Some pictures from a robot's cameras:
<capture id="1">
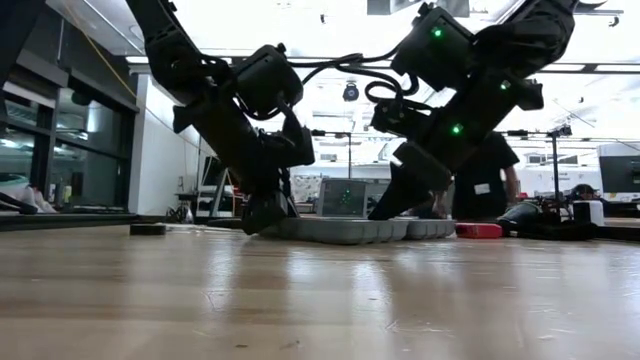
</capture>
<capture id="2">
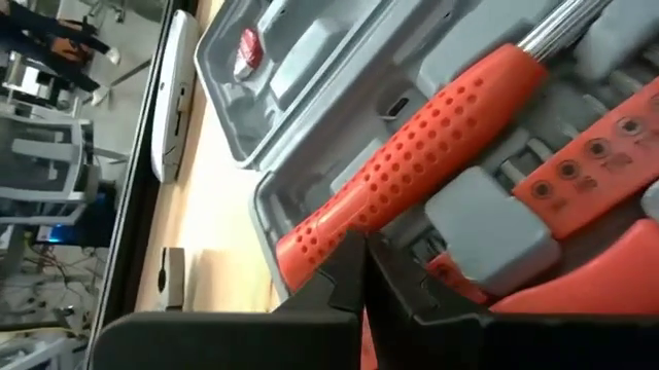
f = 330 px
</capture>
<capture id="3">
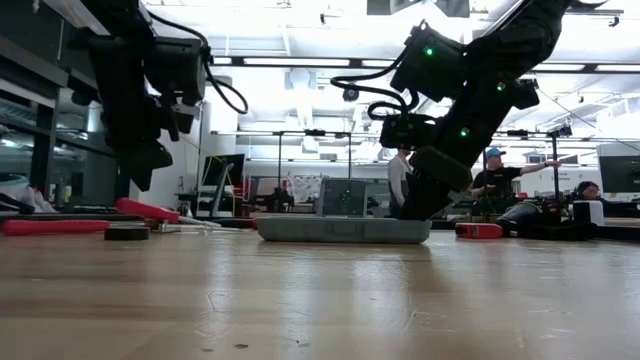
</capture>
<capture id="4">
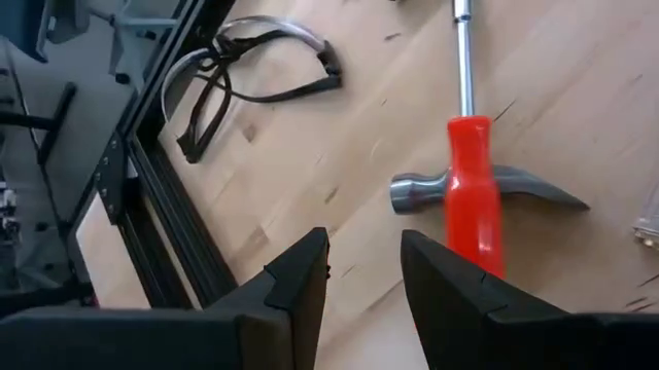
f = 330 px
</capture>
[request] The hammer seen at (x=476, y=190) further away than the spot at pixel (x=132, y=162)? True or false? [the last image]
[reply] false
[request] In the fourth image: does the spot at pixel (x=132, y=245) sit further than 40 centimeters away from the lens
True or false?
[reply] false
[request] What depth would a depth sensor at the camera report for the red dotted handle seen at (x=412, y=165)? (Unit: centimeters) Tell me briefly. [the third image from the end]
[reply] About 10.4 centimeters.
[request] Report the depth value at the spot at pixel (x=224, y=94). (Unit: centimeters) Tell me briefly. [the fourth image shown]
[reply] Roughly 24.7 centimeters from the viewpoint.
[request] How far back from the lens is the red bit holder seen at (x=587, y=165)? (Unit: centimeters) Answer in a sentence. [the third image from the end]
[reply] The depth is 8.2 centimeters.
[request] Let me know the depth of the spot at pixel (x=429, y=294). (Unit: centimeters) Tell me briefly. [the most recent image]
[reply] Depth: 8.2 centimeters.
